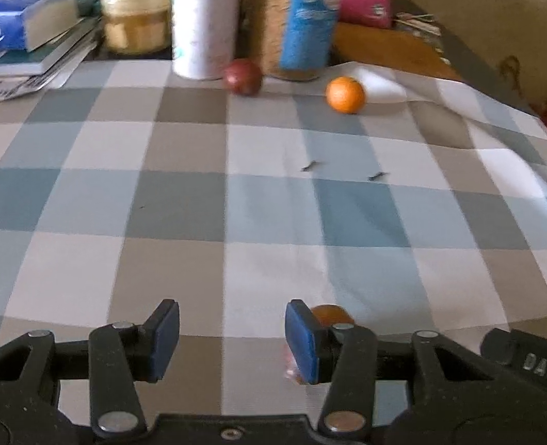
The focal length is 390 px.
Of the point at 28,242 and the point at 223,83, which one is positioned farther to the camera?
the point at 223,83

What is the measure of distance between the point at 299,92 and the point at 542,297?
0.296 meters

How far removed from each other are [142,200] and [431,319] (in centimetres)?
20.4

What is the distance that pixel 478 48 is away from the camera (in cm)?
146.3

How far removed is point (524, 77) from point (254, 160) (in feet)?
6.364

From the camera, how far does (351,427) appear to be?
0.197ft

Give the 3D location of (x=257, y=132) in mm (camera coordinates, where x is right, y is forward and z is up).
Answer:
(-13, 320, 76)

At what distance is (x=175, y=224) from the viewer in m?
0.241

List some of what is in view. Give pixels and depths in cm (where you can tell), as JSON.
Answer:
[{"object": "yellow-lidded jar", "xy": [135, 6], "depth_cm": 35.1}, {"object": "dark red fruit", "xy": [242, 77], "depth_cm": 33.6}, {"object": "reddish-orange fruit", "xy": [328, 314]}]

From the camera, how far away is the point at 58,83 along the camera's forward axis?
34.3cm

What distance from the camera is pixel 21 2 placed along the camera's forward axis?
1.060 ft

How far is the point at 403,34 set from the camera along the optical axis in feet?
1.717

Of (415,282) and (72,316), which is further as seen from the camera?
(415,282)

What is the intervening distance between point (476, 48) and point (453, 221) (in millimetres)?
1628

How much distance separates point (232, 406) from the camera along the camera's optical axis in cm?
17.1

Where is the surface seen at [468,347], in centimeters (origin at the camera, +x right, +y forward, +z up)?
(12.3, 21.0, -7.7)

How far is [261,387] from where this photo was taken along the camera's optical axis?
180mm

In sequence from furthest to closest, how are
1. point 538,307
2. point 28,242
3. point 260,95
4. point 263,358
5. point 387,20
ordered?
point 387,20 > point 260,95 > point 538,307 > point 28,242 > point 263,358
